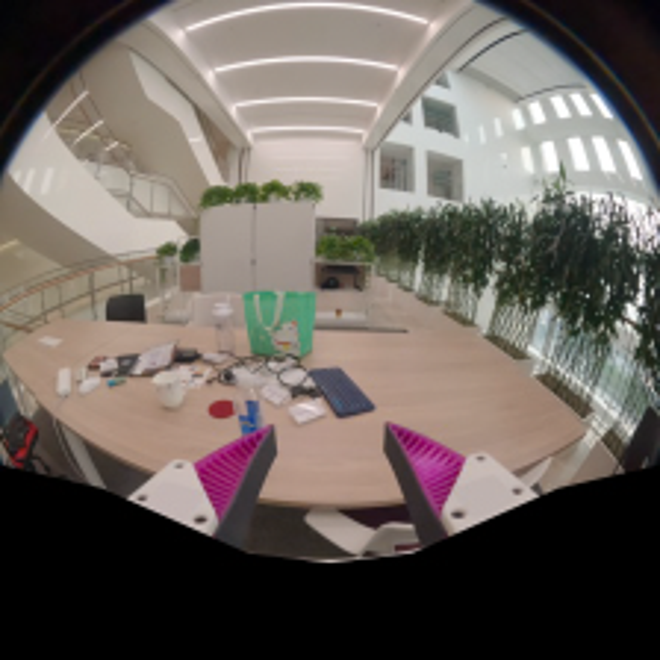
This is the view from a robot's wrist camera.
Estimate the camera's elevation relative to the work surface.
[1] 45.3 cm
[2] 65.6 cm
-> 1
